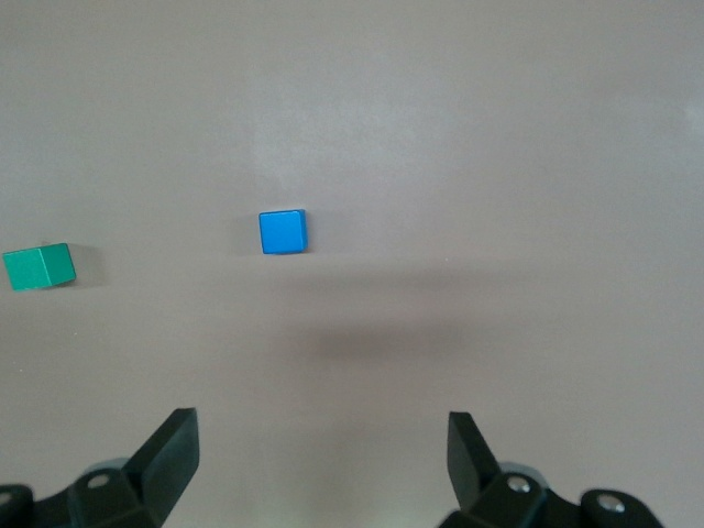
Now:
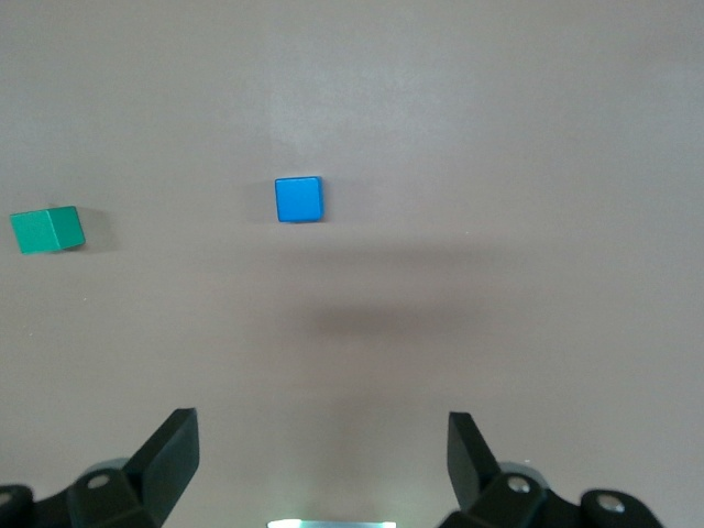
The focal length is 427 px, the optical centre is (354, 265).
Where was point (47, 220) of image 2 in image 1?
[39, 257]
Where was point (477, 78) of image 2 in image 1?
[450, 114]
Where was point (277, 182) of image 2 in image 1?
[261, 215]
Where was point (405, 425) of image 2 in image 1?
[394, 452]
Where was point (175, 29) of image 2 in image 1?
[163, 75]
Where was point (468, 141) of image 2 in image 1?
[443, 172]
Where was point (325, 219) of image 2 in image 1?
[308, 250]
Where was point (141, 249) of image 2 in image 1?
[130, 283]
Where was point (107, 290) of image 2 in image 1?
[97, 325]
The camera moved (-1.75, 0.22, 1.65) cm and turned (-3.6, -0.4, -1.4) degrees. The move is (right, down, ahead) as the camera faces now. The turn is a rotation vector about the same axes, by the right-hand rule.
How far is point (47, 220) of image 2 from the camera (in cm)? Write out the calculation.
In image 1: (39, 257)
Lens distortion: small
With the camera's turn undone = (39, 257) rotated by (3.6, 0.4, 1.4) degrees = (43, 223)
Shift in x = 43 - 47 = -4 px, too small to triangulate
Estimated depth ≈ 50.3 cm
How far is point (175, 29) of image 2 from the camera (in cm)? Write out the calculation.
In image 1: (163, 75)
Lens distortion: small
With the camera's turn undone = (163, 75) rotated by (3.6, 0.4, 1.4) degrees = (166, 38)
Shift in x = 166 - 175 = -9 px, too small to triangulate
Estimated depth ≈ 49.7 cm
